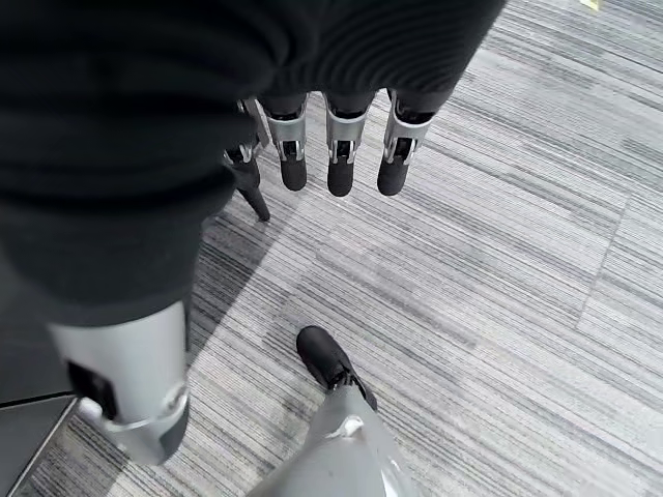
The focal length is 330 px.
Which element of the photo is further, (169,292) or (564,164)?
(564,164)

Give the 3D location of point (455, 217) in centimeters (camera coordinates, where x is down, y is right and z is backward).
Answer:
(-8.9, 26.9, -63.3)

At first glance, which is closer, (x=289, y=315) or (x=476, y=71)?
(x=289, y=315)

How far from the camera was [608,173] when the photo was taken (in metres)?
0.628

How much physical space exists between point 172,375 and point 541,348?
635 millimetres

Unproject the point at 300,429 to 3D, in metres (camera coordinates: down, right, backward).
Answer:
(0.282, -0.026, -0.557)

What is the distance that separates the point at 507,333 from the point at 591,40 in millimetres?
698

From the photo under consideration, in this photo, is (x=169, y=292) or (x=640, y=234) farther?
(x=640, y=234)

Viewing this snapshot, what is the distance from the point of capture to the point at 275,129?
0.482ft

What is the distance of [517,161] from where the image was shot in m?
0.654

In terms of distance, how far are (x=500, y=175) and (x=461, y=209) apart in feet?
0.356

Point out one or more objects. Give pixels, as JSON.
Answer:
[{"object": "floor", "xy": [496, 259]}]

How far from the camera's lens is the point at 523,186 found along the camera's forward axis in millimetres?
638

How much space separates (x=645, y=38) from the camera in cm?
70.9

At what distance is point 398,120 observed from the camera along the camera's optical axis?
126 mm

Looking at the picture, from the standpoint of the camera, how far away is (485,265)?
1.971 feet

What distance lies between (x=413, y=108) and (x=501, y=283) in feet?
1.876

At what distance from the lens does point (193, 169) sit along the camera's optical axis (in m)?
0.064
